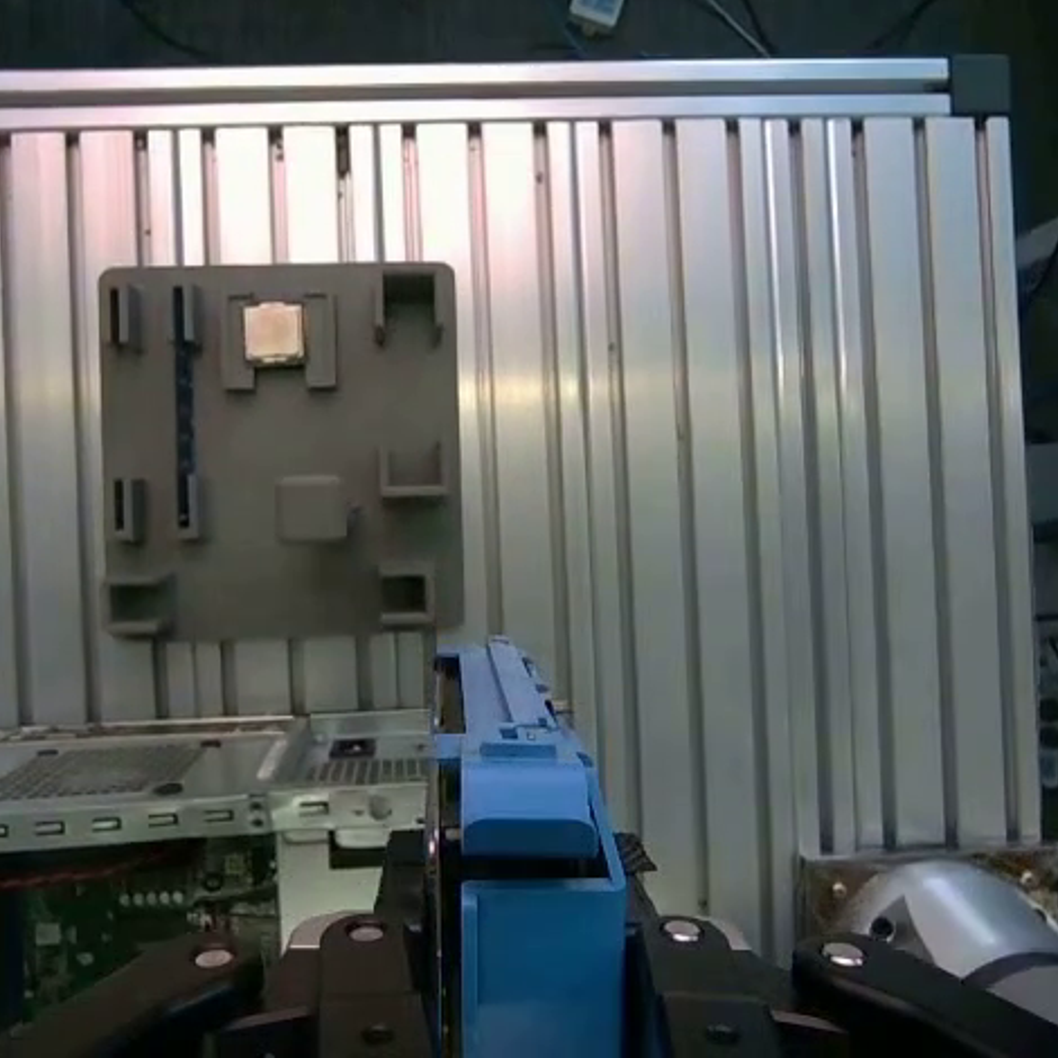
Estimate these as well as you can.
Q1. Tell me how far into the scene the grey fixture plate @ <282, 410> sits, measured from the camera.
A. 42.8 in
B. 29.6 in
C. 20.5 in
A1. C

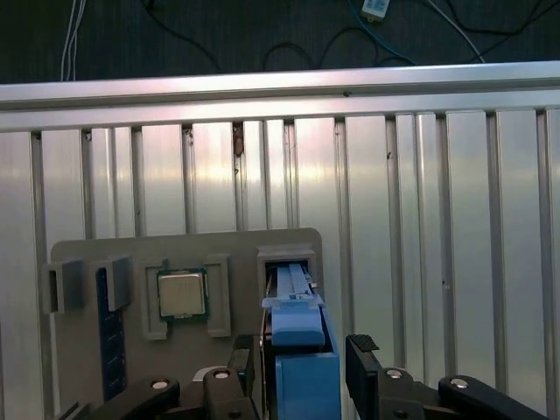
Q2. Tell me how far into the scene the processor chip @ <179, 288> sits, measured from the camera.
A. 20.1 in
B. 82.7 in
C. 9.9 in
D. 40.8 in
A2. C

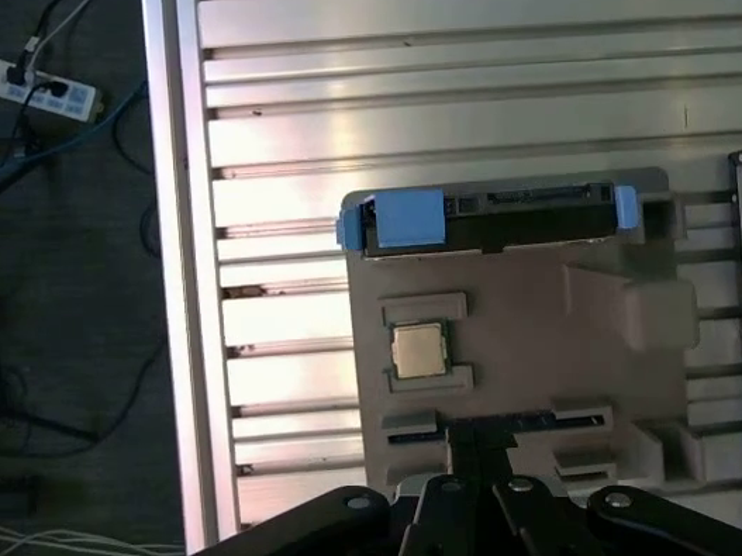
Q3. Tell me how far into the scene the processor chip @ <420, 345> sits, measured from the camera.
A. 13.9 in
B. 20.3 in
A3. A

